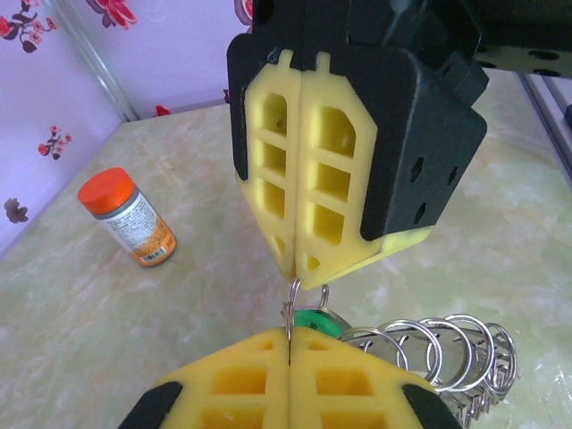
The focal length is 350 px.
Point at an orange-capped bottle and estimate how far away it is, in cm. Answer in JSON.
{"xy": [112, 197], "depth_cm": 33.7}
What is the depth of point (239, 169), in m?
0.102
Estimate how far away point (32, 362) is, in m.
0.356
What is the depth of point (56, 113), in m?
0.628
